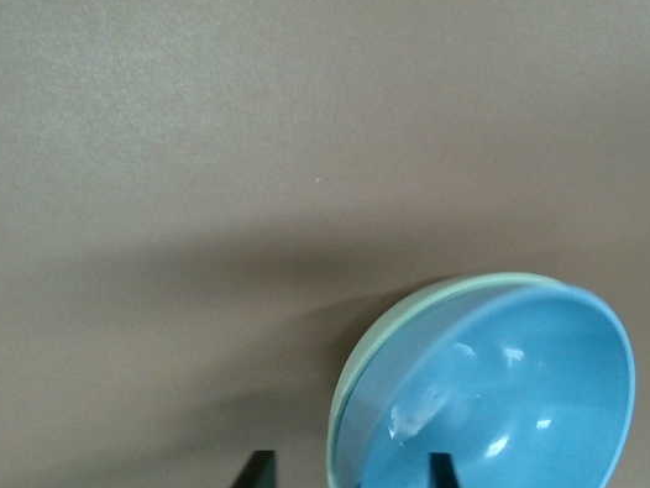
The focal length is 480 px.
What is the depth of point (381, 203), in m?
0.210
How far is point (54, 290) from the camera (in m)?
0.181
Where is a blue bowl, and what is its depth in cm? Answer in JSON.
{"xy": [506, 377], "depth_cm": 22.3}
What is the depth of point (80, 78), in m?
0.167
